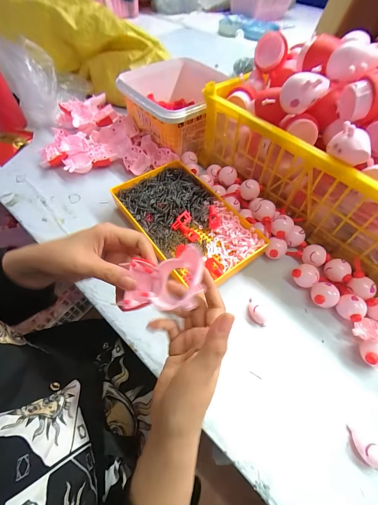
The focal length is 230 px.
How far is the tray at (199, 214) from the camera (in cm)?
38.2
